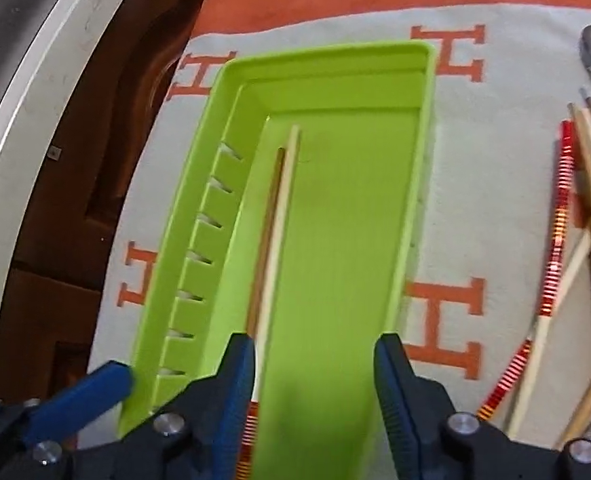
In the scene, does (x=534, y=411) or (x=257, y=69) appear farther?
(x=257, y=69)

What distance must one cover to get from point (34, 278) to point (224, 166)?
196 millimetres

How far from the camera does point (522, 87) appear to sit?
18.5 cm

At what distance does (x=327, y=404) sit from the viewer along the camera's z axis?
7.22 inches

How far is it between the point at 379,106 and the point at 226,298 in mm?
134

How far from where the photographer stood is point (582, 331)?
144 millimetres

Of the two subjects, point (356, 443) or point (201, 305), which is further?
point (201, 305)

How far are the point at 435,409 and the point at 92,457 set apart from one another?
74 millimetres

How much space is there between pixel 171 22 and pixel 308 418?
38.6cm

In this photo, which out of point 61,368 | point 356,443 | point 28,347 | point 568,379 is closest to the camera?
point 568,379

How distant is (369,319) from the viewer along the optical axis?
0.187 metres

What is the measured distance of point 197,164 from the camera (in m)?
0.211

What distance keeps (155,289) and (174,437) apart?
128 millimetres

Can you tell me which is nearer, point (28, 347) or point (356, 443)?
point (356, 443)

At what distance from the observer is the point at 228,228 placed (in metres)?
0.231

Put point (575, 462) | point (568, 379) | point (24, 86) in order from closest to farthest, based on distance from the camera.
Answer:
point (575, 462), point (568, 379), point (24, 86)

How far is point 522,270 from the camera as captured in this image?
0.164 metres

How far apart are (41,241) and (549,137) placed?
353mm

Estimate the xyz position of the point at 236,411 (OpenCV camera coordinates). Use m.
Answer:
(-0.014, 0.041, 0.092)

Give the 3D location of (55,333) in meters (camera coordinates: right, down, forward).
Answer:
(-0.207, 0.081, 0.308)

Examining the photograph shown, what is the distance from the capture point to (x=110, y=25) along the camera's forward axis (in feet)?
0.993

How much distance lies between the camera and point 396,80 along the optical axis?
19.1 cm

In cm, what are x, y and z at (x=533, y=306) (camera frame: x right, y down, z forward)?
(10.3, 2.9, 15.7)
